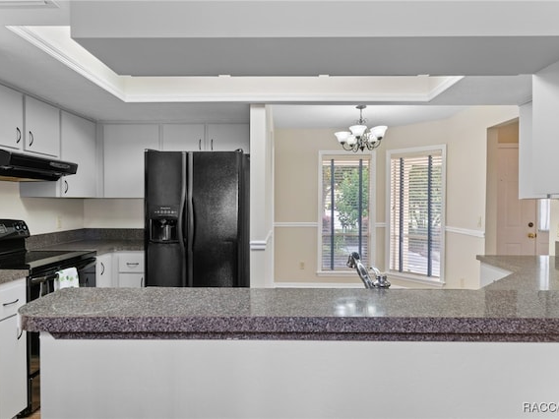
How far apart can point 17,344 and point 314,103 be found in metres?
2.60

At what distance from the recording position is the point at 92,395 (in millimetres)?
987

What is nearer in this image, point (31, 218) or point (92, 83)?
point (92, 83)

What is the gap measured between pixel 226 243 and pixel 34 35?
1.82m

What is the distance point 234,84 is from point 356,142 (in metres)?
1.85

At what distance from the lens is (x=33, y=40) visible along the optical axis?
2017mm

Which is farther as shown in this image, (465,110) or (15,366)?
(465,110)

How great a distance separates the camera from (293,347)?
3.21 ft

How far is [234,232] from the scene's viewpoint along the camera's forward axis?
3145 millimetres

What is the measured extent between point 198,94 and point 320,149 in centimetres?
259

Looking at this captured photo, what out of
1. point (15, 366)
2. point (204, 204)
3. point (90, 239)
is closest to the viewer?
point (15, 366)

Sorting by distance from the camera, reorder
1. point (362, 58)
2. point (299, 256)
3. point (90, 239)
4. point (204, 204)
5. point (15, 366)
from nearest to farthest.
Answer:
point (362, 58) → point (15, 366) → point (204, 204) → point (90, 239) → point (299, 256)

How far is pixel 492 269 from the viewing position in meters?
2.61

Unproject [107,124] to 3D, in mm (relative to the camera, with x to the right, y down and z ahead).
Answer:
(-1729, -858, 3959)

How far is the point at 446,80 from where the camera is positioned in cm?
280

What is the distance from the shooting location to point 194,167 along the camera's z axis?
3.16 meters

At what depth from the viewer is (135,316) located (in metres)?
0.95

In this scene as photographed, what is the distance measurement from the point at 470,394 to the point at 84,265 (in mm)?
2877

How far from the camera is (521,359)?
37.8 inches

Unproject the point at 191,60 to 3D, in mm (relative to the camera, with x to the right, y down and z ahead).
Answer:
(-297, -503, 1326)

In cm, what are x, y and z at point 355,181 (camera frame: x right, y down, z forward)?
(107, -39, 552)

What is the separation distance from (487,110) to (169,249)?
3429mm

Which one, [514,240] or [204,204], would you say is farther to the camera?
[514,240]
